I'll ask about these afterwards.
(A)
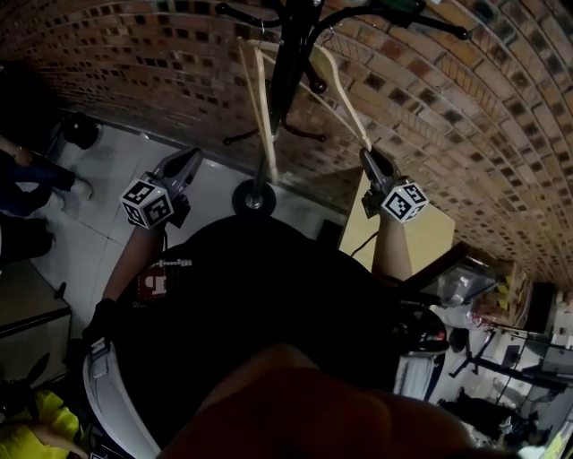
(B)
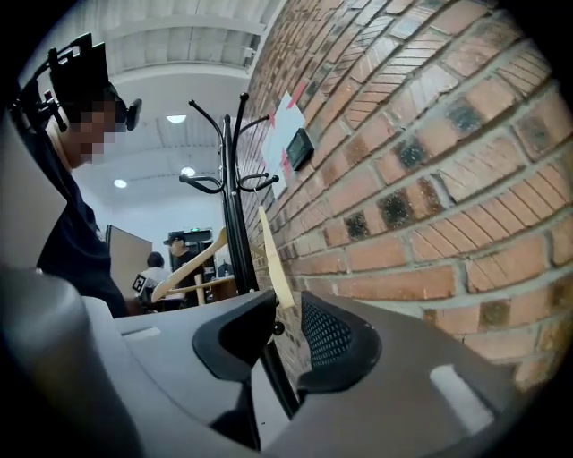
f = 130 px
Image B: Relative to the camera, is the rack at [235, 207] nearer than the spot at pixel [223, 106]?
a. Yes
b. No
a

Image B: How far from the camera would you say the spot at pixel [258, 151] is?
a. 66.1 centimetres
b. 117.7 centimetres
a

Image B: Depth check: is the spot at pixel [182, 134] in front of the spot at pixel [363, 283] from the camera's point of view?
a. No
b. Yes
a

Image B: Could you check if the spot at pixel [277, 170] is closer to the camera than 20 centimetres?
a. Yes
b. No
b

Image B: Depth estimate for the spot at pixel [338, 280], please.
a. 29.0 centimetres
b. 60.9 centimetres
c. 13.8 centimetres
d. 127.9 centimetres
a

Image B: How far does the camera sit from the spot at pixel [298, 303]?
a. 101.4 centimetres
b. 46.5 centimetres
b

